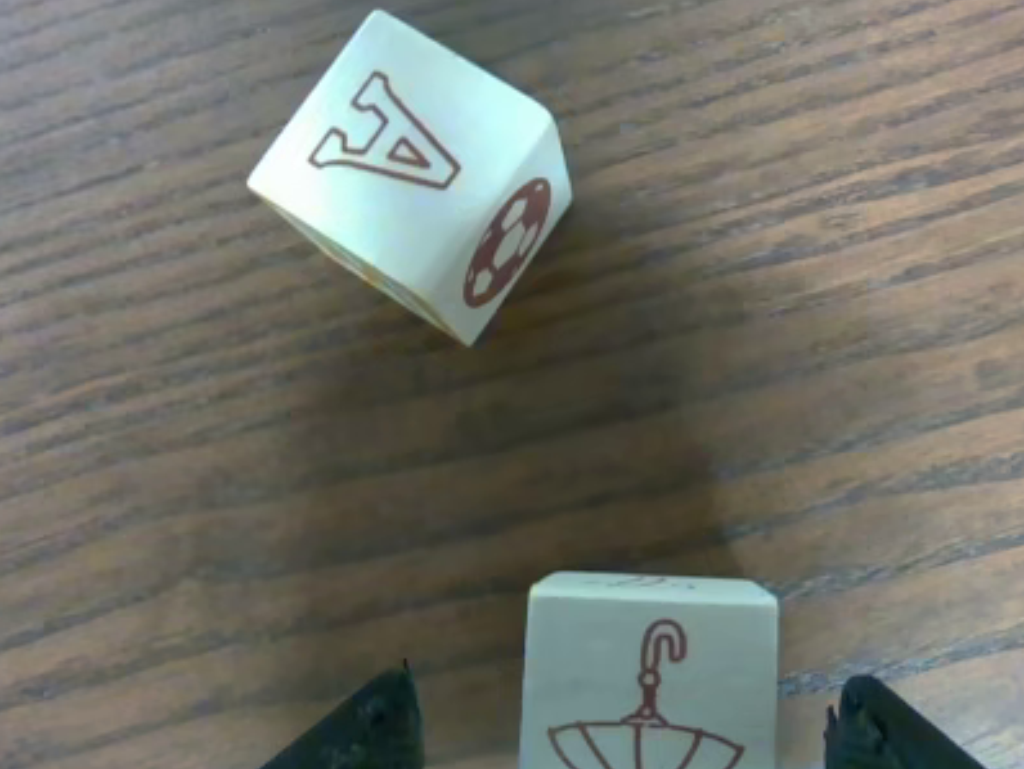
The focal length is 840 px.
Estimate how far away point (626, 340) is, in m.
0.137
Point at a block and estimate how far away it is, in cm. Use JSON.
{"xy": [410, 173], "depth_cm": 10.8}
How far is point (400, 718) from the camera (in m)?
0.089
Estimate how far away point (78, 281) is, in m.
0.141
